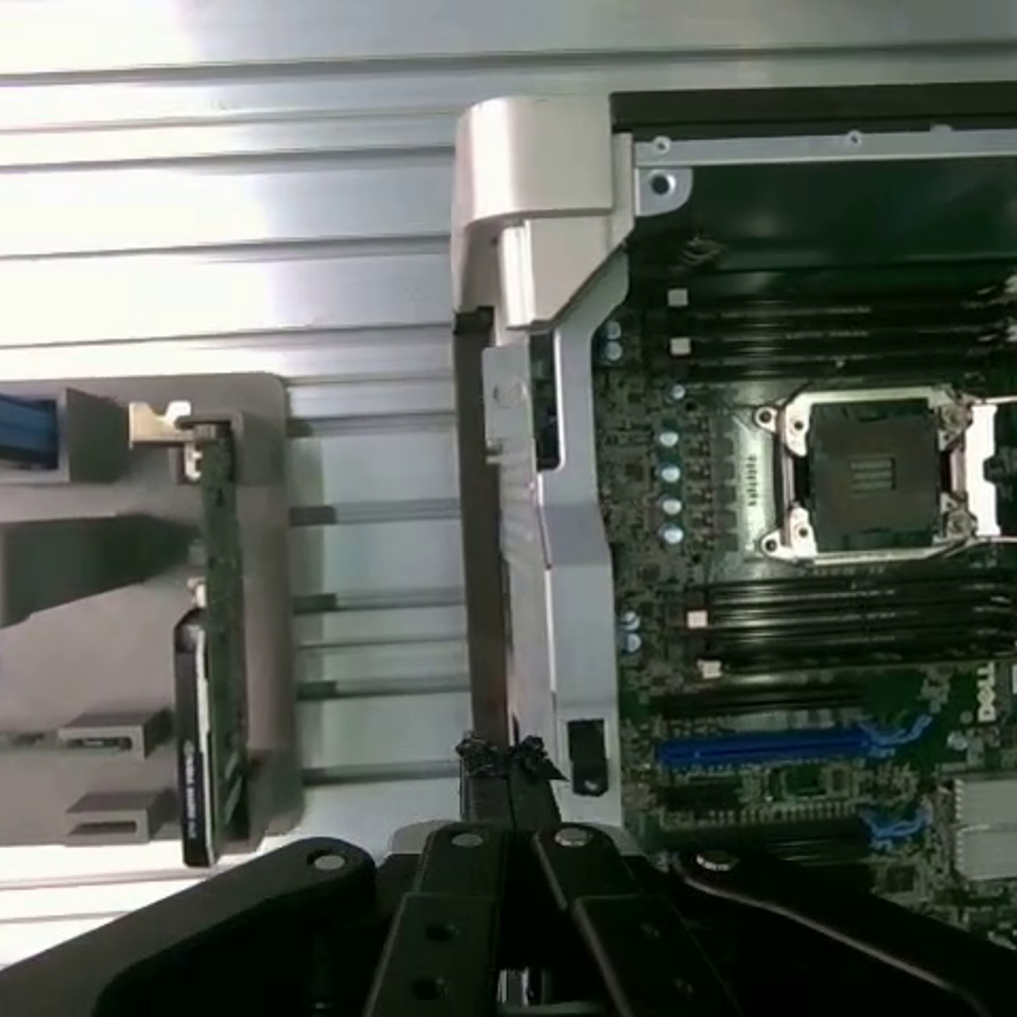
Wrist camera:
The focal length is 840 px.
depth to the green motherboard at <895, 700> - 36.8 cm
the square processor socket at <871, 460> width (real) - 8.2 cm
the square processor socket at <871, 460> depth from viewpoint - 36.4 cm
